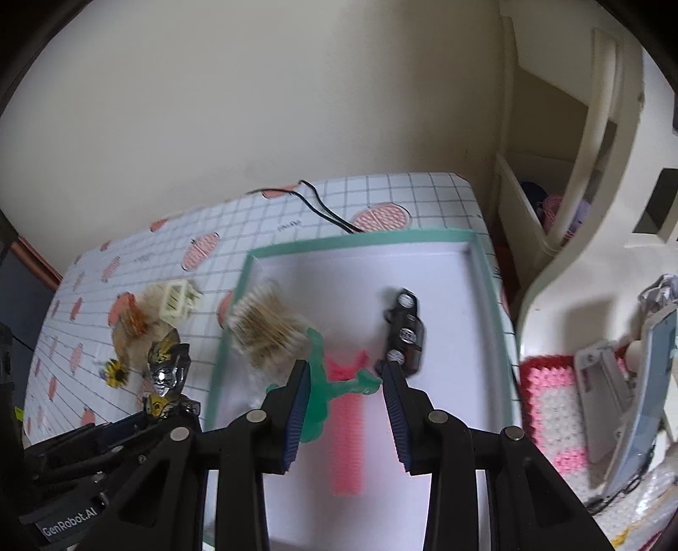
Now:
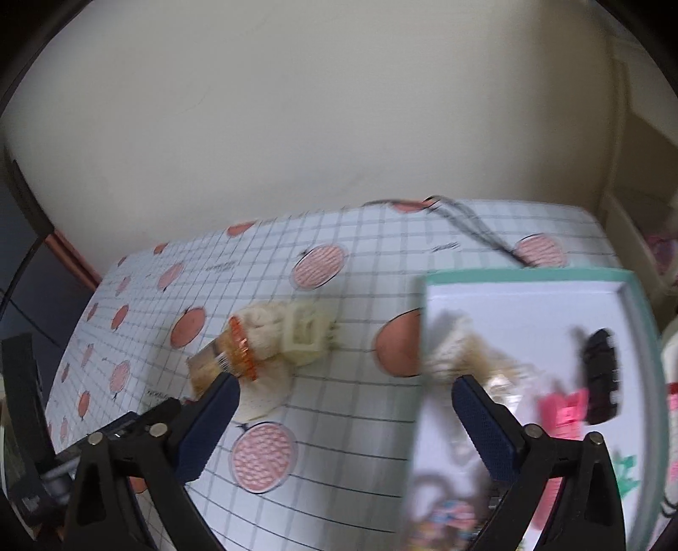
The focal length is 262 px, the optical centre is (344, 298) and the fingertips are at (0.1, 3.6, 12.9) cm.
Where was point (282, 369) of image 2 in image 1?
[162, 330]
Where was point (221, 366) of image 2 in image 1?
[124, 331]
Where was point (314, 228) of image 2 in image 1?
[205, 219]
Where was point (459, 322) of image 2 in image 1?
[261, 287]
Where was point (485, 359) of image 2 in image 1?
[267, 315]
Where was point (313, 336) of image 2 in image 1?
[178, 304]
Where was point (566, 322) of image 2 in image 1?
[378, 284]
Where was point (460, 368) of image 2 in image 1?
[246, 321]
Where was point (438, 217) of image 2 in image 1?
[295, 199]
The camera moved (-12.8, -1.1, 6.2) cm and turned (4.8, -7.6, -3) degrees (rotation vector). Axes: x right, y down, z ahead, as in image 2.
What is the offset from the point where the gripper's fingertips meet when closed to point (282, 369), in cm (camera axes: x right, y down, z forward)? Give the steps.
Match in image 1: (162, 330)
Lens distortion: too large to triangulate
Estimated depth ≈ 20.6 cm
Right of the camera ≈ -5.1 cm
Down from the camera ≈ 5.8 cm
Offset = (right, down, depth) − fingertips = (-5.1, 5.8, 20.6) − (0.1, 3.6, 12.9) = (-5.2, 2.2, 7.7) cm
Between the fingers? no
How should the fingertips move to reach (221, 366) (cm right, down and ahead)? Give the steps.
Match in image 1: (124, 331)
Lens distortion: too large to triangulate
Estimated depth ≈ 18.3 cm
Right of the camera ≈ -9.5 cm
Down from the camera ≈ 5.2 cm
Offset = (right, down, depth) − fingertips = (-9.5, 5.2, 18.3) − (0.1, 3.6, 12.9) = (-9.6, 1.6, 5.4) cm
Between the fingers? no
